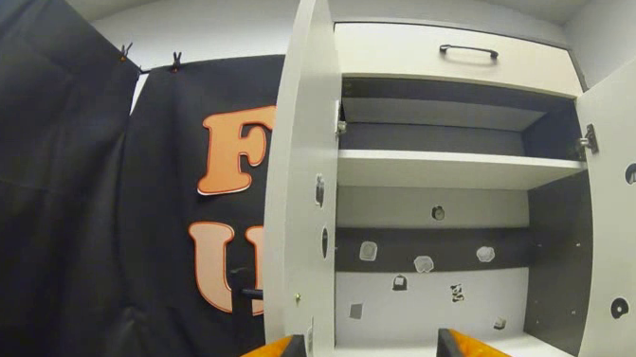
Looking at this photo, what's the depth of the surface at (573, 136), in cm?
It's about 41.8 cm away.
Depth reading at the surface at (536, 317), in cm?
Somewhere near 50.2 cm.
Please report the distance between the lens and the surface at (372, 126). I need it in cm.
70.3 cm, roughly.
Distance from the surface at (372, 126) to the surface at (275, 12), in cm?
Roughly 132.6 cm.
